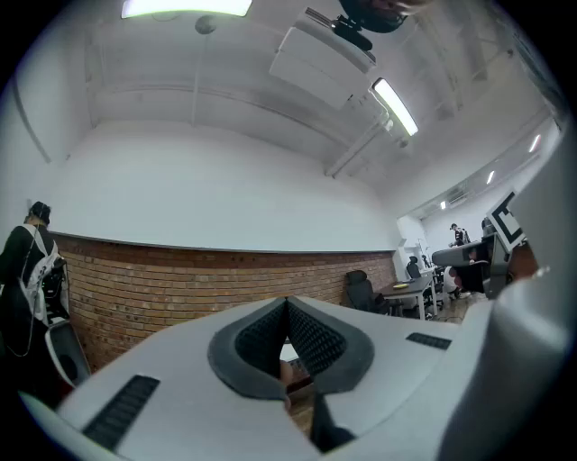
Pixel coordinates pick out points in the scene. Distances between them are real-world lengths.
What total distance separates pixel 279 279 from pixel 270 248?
324 millimetres

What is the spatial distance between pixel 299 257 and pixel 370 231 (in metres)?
1.617

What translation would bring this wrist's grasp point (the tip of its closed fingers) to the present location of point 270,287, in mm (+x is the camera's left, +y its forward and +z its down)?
(145, 1087, 484)

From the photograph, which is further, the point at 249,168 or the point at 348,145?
the point at 348,145

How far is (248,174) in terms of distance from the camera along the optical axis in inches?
56.66

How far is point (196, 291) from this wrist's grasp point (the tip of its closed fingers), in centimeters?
114.5

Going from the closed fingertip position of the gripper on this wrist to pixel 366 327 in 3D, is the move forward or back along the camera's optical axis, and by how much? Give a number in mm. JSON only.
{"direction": "back", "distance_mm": 55}

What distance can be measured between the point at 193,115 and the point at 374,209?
3.655 metres

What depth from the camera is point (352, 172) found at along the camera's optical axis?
2.654m

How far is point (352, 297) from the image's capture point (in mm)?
1430

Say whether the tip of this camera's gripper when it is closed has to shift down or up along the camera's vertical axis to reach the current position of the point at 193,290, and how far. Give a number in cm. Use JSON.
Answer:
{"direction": "down", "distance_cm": 42.4}

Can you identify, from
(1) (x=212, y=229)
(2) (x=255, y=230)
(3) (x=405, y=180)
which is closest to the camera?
(1) (x=212, y=229)

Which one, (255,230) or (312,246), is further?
(312,246)

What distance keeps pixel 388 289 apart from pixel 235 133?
3.308 metres

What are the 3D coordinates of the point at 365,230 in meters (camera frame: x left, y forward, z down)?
(-1.397, 2.167, 0.008)

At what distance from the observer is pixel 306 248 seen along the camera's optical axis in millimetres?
1408

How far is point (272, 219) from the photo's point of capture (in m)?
1.347

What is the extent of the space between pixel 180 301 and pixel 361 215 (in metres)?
2.730

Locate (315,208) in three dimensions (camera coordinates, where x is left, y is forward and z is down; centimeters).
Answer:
(-38.8, 172.4, -27.4)

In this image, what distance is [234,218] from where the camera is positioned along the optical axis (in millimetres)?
1165

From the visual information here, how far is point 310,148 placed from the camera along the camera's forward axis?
81.95 inches

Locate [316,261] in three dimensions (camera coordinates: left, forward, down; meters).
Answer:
(-0.378, 1.569, 0.380)

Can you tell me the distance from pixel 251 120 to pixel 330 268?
2226 mm

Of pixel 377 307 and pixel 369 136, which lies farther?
pixel 369 136

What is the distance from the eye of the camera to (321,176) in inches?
84.12

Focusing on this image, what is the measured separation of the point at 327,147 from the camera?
2.090 m

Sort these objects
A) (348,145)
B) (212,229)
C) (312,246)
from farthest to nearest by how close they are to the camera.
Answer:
(348,145) > (312,246) > (212,229)
